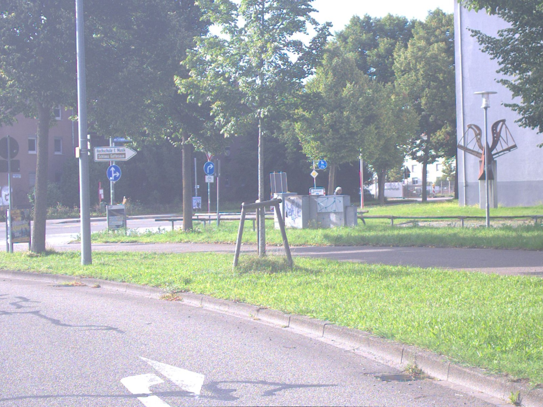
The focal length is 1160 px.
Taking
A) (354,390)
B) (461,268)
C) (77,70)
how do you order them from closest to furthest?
1. (354,390)
2. (461,268)
3. (77,70)

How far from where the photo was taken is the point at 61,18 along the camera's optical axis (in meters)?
25.9

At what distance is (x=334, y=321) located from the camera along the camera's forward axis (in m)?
12.5

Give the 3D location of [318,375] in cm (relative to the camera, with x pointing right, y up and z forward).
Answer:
(39, -142, 965)

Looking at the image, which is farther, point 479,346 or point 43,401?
point 479,346

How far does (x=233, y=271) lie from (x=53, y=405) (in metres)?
11.1

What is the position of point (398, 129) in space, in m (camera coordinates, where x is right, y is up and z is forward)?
(8.47, 4.92, 77.15)

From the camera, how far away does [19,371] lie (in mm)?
9951

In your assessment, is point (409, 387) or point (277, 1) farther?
point (277, 1)

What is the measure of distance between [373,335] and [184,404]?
10.9ft

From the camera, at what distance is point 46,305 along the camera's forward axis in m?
15.9

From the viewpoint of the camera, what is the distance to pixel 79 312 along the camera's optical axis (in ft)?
48.7

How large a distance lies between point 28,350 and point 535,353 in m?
4.89

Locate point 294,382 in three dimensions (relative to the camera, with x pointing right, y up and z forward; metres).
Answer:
(0.18, -1.42, 9.29)

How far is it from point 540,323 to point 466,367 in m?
2.15

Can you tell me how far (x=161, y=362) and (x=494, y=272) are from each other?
977 cm

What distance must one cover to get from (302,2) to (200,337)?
26.2 feet

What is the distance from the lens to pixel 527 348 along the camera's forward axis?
9683mm

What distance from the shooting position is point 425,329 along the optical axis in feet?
36.1

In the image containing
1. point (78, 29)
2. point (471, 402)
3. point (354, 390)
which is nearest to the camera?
point (471, 402)

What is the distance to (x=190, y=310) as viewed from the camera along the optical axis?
15.0 m

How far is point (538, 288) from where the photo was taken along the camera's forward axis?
15.6m
